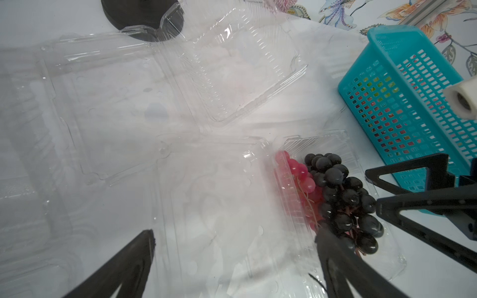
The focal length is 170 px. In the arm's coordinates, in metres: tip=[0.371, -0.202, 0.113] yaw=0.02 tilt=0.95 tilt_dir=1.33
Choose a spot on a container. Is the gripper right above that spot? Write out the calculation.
Container: pixel (386, 261)
Going straight down, the gripper lands at: (204, 233)
Offset right in the picture ≈ 0.277 m
Offset up in the picture ≈ -0.039 m
Picture right, in the arm's axes = (cos(yaw), sin(yaw)) = (cos(0.02), sin(0.02)) = (1.000, 0.020)
Picture up, in the arm's axes = (-sin(yaw), cos(yaw)) = (-0.020, 1.000)
Move = offset right × picture right + offset up × picture up = 0.277 × (1.000, 0.020) + (-0.039) × (-0.020, 1.000) = (0.278, -0.033) m
Target = tip + move = (0.371, -0.202) + (0.278, -0.033) = (0.649, -0.235) m
Distance to move = √(0.278² + (-0.033)²) = 0.280 m
Lined up (within 0.02 m)? 0.280 ≥ 0.02, so no
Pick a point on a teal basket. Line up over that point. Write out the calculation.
Teal basket: pixel (393, 84)
Going straight down, the gripper lands at: (204, 233)
Offset right in the picture ≈ 0.269 m
Offset up in the picture ≈ 0.201 m
Picture right, in the arm's axes = (cos(yaw), sin(yaw)) = (cos(0.02), sin(0.02)) = (1.000, 0.020)
Picture up, in the arm's axes = (-sin(yaw), cos(yaw)) = (-0.020, 1.000)
Move = offset right × picture right + offset up × picture up = 0.269 × (1.000, 0.020) + 0.201 × (-0.020, 1.000) = (0.265, 0.206) m
Target = tip + move = (0.371, -0.202) + (0.265, 0.206) = (0.636, 0.004) m
Distance to move = √(0.265² + 0.206²) = 0.336 m
Already lined up (within 0.02 m)? 0.336 ≥ 0.02, so no
